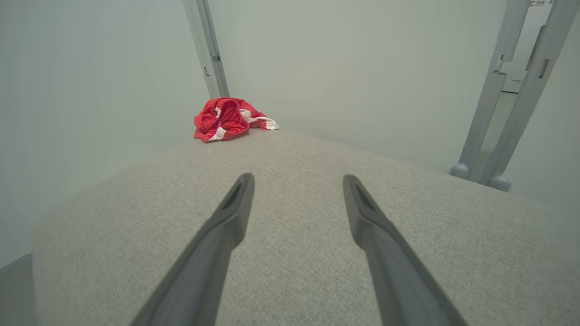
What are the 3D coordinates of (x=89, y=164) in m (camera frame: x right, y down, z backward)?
(-0.653, 0.008, -0.708)

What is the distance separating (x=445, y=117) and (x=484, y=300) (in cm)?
48.4

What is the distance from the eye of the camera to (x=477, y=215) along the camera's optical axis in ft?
0.84

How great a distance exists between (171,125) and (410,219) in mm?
890

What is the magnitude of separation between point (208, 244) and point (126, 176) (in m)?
0.47

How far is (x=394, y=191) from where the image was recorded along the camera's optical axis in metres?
0.30

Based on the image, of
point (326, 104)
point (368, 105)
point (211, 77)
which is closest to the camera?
point (368, 105)

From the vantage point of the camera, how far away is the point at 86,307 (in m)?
0.23

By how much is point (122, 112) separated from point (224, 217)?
875 mm

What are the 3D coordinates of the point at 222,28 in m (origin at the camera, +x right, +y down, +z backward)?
(-0.277, -0.547, -0.907)

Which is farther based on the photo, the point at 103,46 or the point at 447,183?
the point at 103,46

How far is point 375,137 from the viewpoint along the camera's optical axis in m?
0.69

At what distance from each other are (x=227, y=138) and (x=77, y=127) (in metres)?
0.54

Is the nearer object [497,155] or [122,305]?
[122,305]

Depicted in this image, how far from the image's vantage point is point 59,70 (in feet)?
1.97

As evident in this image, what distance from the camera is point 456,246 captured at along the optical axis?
8.68 inches

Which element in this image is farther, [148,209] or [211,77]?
[211,77]

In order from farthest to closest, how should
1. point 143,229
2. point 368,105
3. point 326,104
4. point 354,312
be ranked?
point 326,104 > point 368,105 > point 143,229 > point 354,312

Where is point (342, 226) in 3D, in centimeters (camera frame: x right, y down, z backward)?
(6.0, 7.4, -25.7)

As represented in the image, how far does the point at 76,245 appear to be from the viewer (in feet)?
0.98

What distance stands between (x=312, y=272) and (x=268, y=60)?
2.586ft

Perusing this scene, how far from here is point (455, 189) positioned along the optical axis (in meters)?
0.30

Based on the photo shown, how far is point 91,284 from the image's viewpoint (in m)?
0.25
